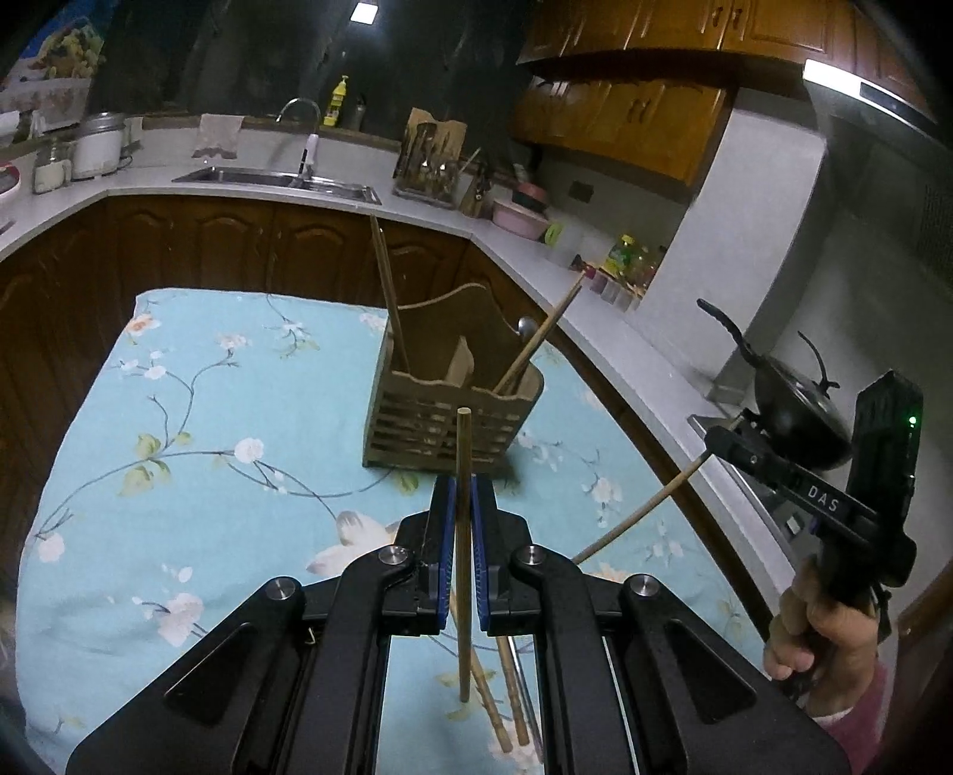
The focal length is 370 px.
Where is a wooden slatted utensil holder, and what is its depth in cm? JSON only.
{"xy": [411, 412], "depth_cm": 32.4}
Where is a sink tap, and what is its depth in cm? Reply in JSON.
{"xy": [309, 154], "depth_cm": 122.8}
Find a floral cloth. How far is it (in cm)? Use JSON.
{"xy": [206, 472], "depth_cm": 27.2}
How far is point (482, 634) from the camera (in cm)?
25.2
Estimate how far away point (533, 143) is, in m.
1.492
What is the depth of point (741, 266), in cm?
66.0
